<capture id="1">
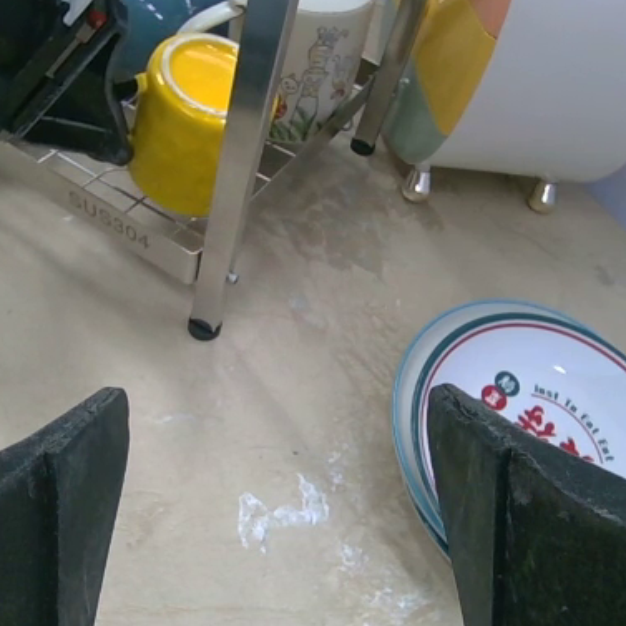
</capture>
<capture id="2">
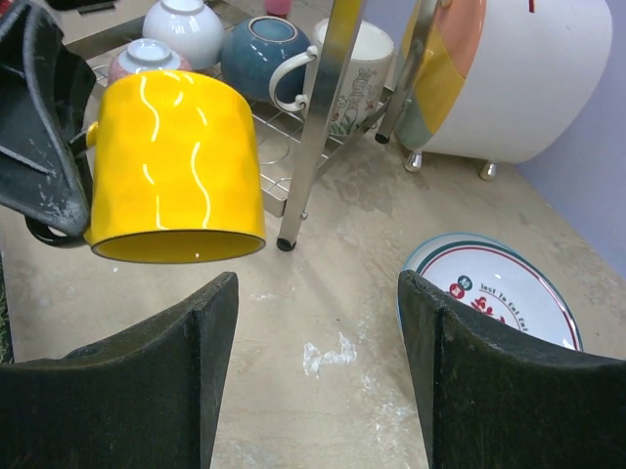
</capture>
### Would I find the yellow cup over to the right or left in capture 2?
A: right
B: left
B

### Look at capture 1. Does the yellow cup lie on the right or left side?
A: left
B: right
A

